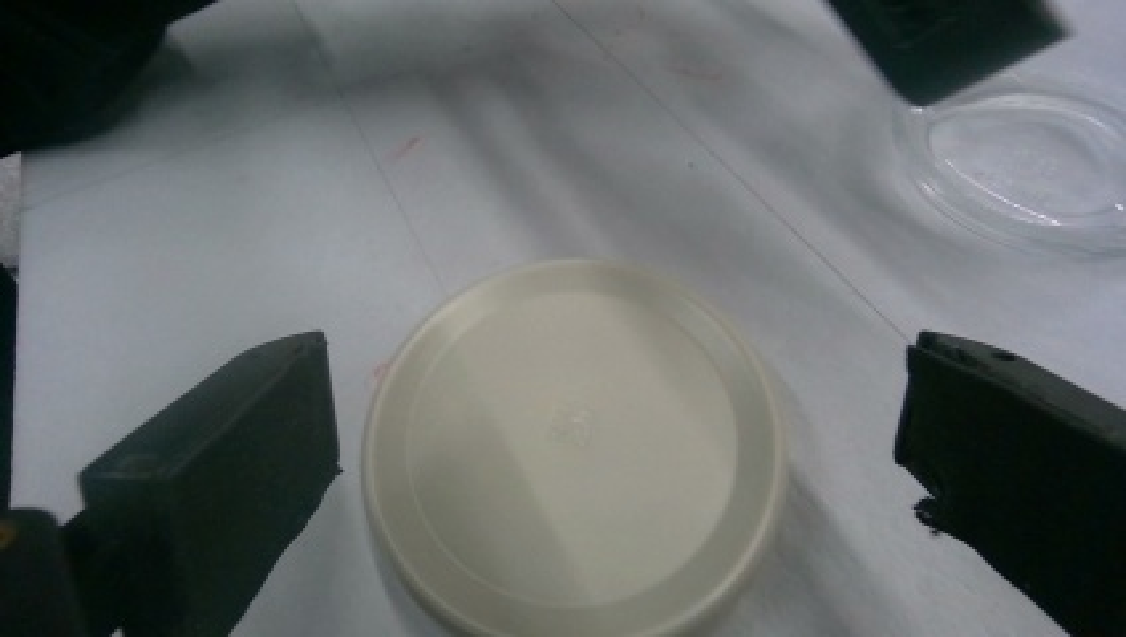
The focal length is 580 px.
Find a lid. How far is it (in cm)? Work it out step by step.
Location: (577, 449)
Opposite edges: (365, 449), (782, 449)
Size in pixels = 782 − 365 = 417 px
Physical size ≈ 8.7 cm
Distance = focal length × physical size / size in pixels = 580 × 8.7 / 417 = 12.1 cm
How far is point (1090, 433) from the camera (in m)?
0.06
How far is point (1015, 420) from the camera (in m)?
0.07
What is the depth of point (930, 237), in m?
0.15
